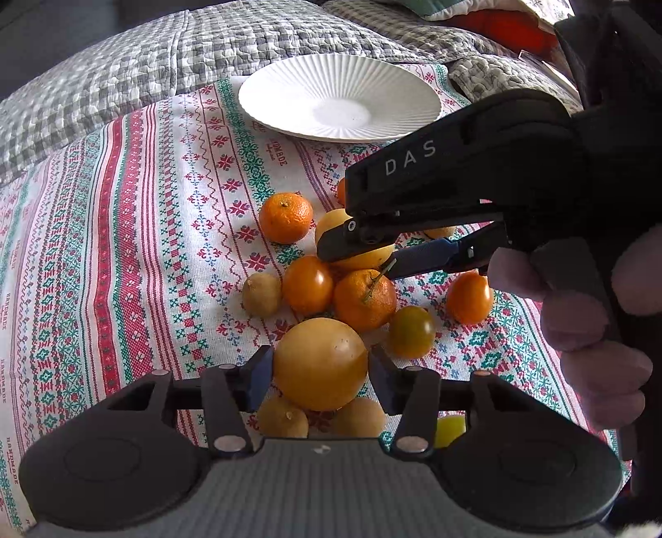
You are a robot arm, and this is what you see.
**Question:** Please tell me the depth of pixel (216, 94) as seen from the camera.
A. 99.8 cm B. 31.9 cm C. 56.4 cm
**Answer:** B. 31.9 cm

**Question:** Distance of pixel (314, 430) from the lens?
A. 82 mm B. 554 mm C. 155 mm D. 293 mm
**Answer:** C. 155 mm

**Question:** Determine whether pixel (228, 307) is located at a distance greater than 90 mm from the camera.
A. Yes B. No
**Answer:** A. Yes

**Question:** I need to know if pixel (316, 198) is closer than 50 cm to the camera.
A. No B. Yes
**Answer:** B. Yes

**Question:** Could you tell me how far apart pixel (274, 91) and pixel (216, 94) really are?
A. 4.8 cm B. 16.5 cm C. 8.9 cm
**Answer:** C. 8.9 cm

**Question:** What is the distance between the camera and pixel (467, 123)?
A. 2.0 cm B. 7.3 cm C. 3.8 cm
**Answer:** B. 7.3 cm

